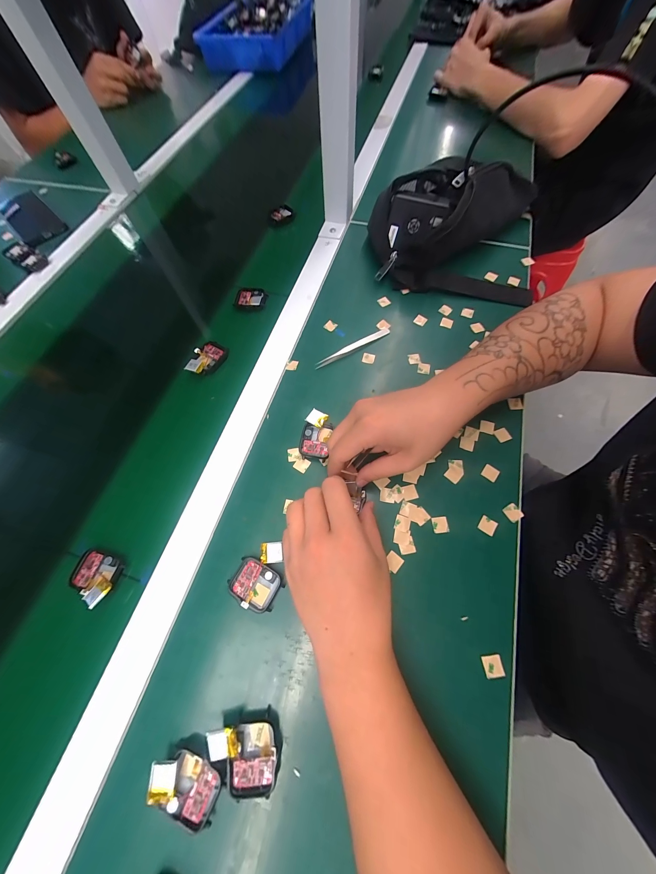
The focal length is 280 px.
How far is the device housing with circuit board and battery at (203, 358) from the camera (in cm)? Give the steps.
Opposite edges: (215, 342), (198, 374)
True span parallel to the image plane ~ 4.9 cm
Span in pixels = sqrt((215 - 198)**2 + (374 - 342)**2) = 36 px
Distance from the camera = focal length * true span / span in pixels = 280 * 4.9 / 36 = 38.1 cm
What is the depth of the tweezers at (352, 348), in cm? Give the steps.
Opposite edges: (315, 366), (389, 330)
True span parallel to the image plane ~ 11.0 cm
Span in pixels = sqrt((389 - 315)**2 + (366 - 330)**2) = 82 px
Distance from the camera = focal length * true span / span in pixels = 280 * 11.0 / 82 = 37.6 cm
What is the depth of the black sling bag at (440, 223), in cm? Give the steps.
Opposite edges: (372, 209), (528, 208)
True span parallel to the image plane ~ 23.4 cm
Span in pixels = sqrt((528 - 372)**2 + (209 - 208)**2) = 156 px
Distance from the camera = focal length * true span / span in pixels = 280 * 23.4 / 156 = 42.0 cm
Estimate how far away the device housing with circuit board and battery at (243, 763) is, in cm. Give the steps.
Opposite edges: (242, 723), (242, 799)
True span parallel to the image plane ~ 5.7 cm
Span in pixels = 799 - 723 = 76 px
Distance from the camera = focal length * true span / span in pixels = 280 * 5.7 / 76 = 21.0 cm
